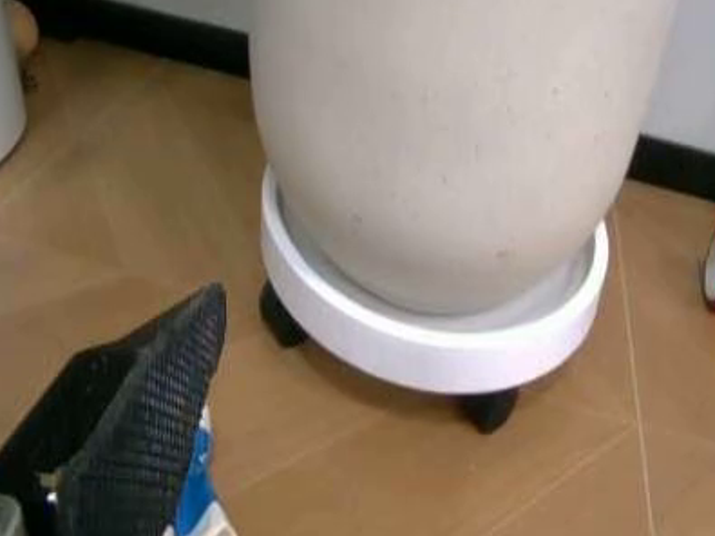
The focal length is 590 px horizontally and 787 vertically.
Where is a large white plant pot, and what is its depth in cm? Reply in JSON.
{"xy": [457, 93], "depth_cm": 42.1}
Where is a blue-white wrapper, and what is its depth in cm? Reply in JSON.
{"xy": [192, 513], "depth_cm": 47.1}
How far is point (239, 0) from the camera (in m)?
1.012
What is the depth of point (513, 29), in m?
0.399
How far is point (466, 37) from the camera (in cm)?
40.1
